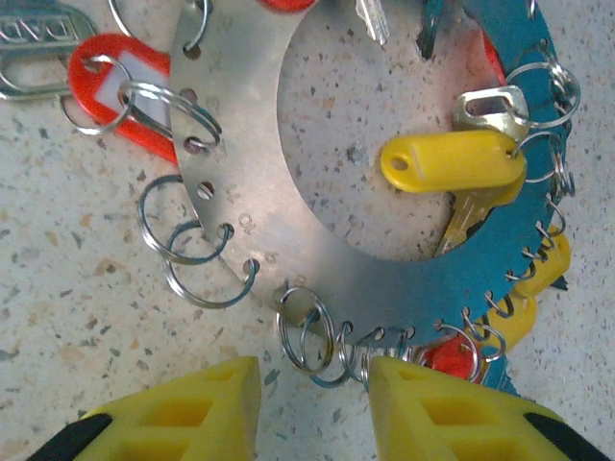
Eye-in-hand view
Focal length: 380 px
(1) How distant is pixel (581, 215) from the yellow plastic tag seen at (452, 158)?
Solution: 4.3 inches
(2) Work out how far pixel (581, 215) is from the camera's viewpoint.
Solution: 7.3 inches
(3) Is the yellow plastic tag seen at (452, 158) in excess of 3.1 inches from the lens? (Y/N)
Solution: Y
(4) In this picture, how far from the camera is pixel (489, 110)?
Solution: 5.5 inches
